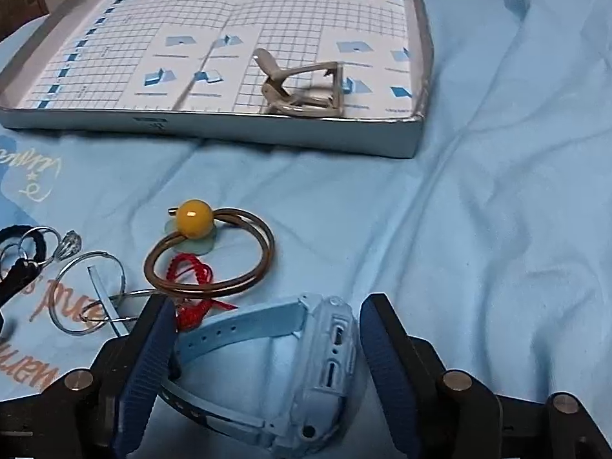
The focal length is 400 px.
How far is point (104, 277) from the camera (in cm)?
17.8
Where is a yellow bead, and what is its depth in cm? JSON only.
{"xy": [195, 217], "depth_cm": 17.8}
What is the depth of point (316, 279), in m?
0.156
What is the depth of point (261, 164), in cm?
23.6
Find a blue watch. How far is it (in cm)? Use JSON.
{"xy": [319, 374], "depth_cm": 10.6}
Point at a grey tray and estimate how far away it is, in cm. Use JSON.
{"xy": [210, 132], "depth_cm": 23.6}
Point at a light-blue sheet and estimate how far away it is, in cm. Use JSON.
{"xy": [552, 219], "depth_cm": 12.8}
